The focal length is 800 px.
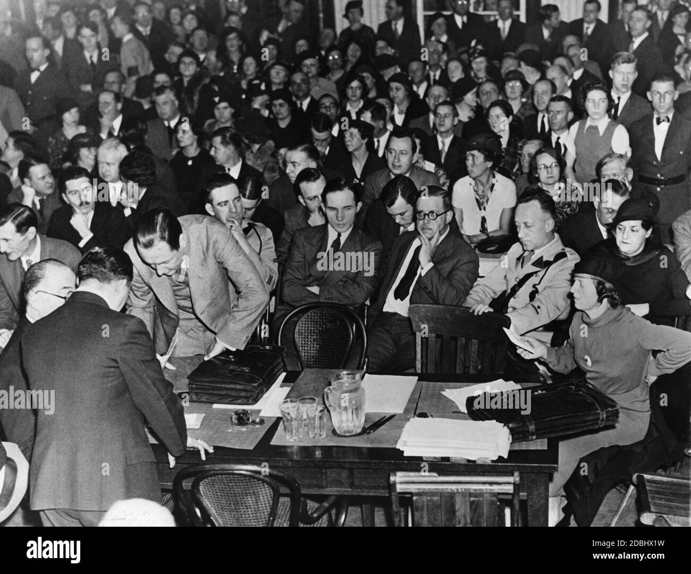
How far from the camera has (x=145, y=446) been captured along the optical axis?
2.50 m

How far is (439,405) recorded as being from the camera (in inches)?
111

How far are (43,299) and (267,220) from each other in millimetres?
2014

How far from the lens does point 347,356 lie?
11.5ft

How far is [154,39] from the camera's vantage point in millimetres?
6762

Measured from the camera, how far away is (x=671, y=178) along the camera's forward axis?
466 centimetres

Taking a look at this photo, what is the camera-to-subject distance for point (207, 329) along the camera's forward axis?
3.46 metres

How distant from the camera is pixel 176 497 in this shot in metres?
2.32

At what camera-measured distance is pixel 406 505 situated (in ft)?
10.0

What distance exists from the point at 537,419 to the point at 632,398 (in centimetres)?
72

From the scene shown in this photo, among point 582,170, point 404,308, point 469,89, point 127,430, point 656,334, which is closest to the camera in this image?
point 127,430

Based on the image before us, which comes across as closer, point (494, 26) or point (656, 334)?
point (656, 334)

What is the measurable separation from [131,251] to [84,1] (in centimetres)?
411

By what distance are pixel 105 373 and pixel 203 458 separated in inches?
15.7

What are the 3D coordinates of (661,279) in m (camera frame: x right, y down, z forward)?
(1.50, -0.04, 3.81)

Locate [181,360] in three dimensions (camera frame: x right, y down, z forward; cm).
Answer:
(-67, 30, 328)

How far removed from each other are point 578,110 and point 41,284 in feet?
12.5

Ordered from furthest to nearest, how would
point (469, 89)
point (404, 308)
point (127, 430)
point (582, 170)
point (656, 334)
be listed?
point (469, 89), point (582, 170), point (404, 308), point (656, 334), point (127, 430)

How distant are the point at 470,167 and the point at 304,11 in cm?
284

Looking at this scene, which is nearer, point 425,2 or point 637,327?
point 637,327

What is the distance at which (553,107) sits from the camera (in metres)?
5.12

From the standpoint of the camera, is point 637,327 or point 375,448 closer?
point 375,448

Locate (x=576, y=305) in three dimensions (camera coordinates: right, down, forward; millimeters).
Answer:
(912, 72, 3172)
